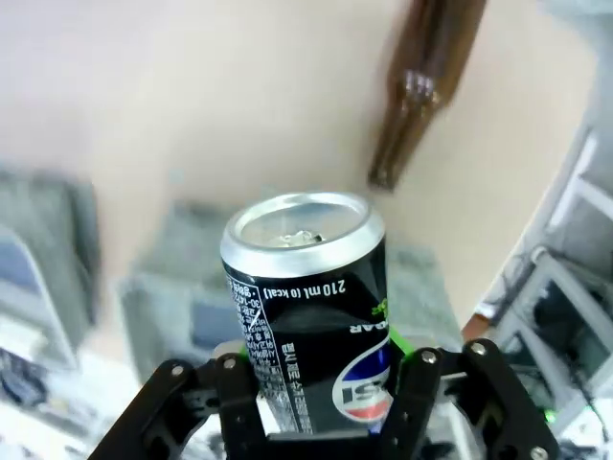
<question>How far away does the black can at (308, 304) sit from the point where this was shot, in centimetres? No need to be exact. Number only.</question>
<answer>9</answer>
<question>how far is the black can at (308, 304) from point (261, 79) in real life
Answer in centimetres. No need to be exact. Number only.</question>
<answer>20</answer>
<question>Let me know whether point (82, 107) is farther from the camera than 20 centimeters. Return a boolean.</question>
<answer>true</answer>
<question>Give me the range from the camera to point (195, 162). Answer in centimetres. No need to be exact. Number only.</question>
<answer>27</answer>
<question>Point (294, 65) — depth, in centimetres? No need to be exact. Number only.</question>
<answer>24</answer>
